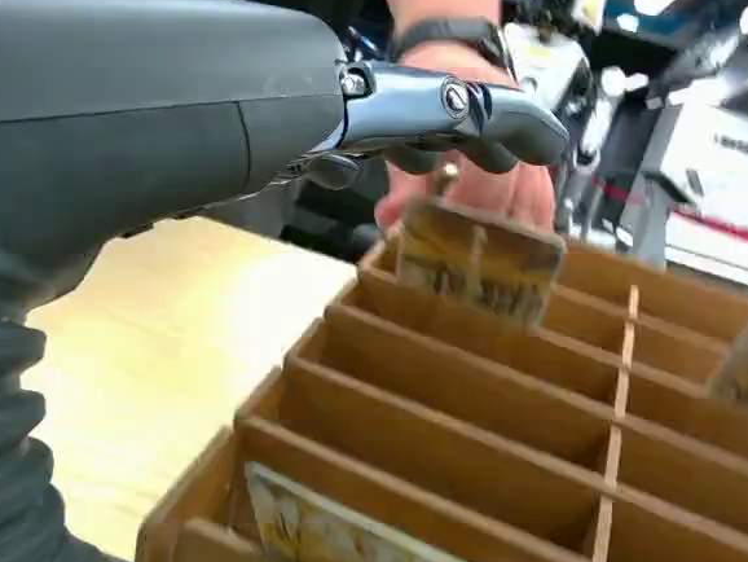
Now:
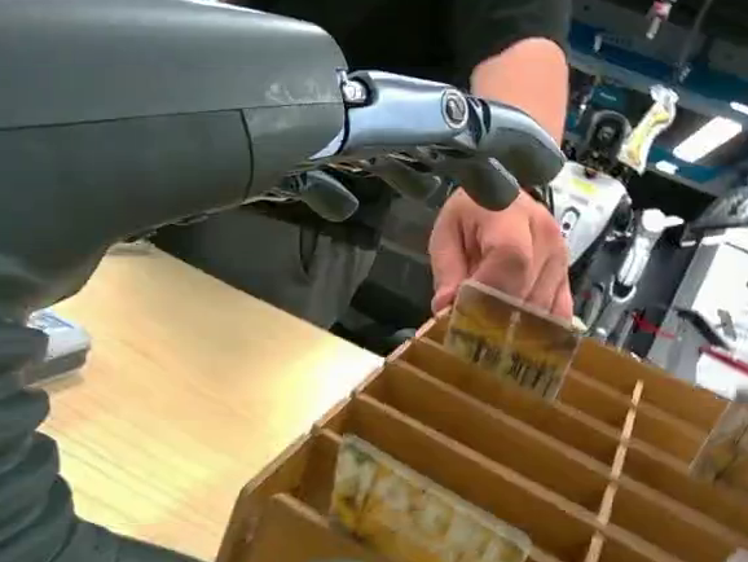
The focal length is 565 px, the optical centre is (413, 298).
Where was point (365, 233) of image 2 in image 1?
hidden
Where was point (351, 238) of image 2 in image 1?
hidden
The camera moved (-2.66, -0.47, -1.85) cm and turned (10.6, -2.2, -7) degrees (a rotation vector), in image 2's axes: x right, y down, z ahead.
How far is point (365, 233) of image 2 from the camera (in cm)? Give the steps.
In image 1: hidden, so can't triangulate
Depth ~ 61.0 cm
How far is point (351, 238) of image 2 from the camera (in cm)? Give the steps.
In image 1: hidden, so can't triangulate
Depth ~ 59.8 cm
